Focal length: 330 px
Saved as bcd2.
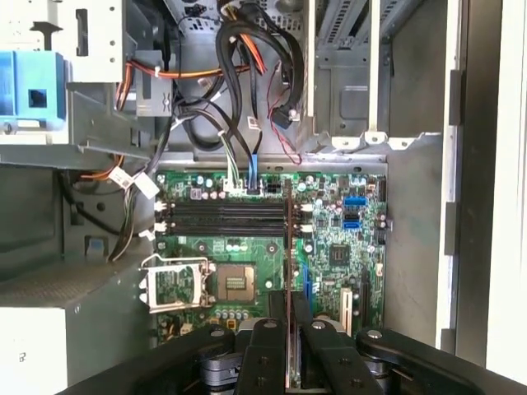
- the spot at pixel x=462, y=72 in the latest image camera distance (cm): 18.5
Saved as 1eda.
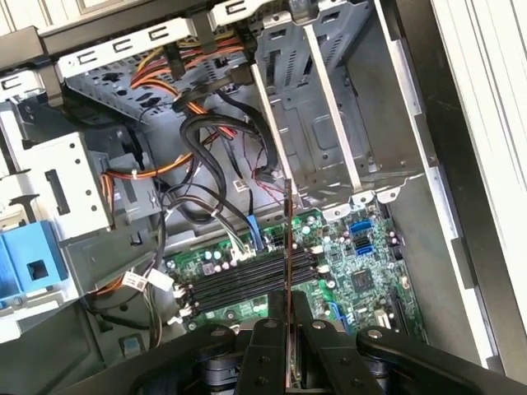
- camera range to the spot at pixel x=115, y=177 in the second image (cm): 30.0
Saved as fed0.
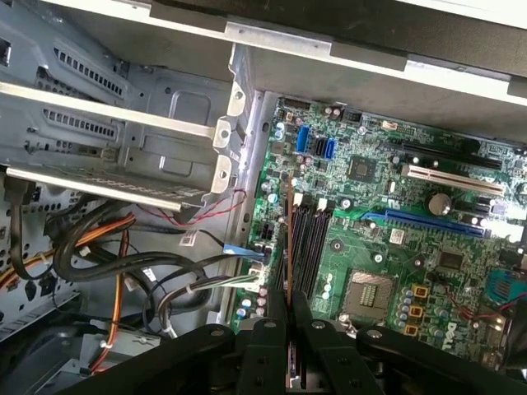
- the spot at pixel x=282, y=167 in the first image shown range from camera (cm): 35.0
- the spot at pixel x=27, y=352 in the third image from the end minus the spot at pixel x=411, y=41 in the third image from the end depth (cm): -6.8
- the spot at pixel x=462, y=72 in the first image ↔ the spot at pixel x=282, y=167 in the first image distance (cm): 19.4
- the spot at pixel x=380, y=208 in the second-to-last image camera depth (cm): 33.9
